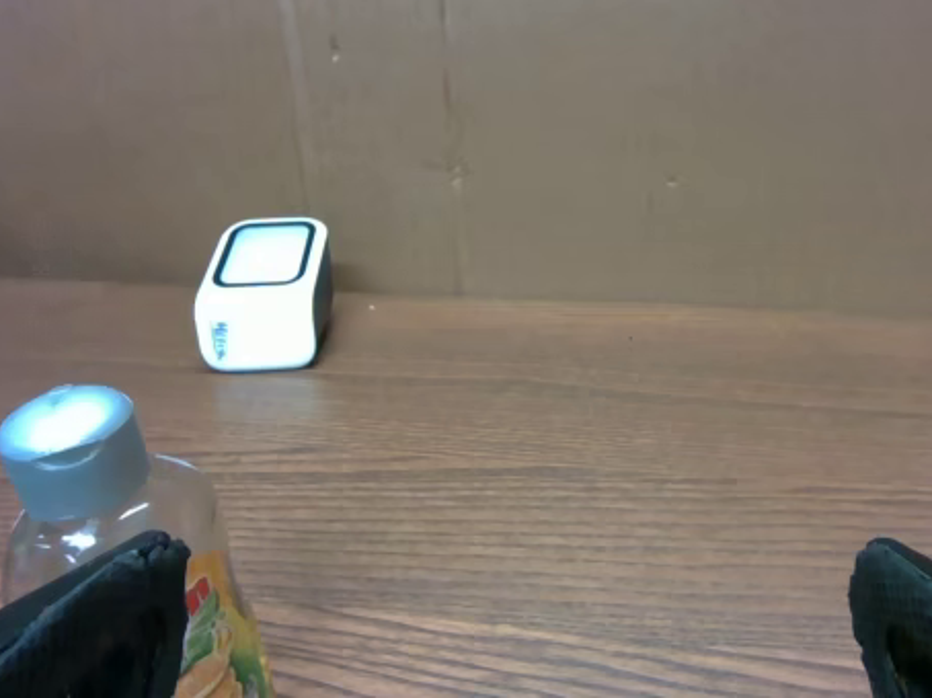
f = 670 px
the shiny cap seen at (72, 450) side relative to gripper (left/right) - left
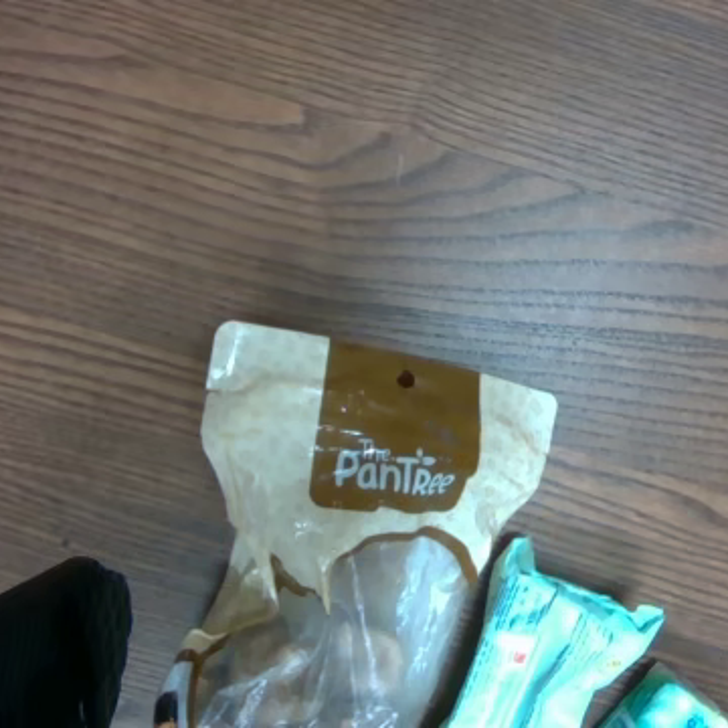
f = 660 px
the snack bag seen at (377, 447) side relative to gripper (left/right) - left
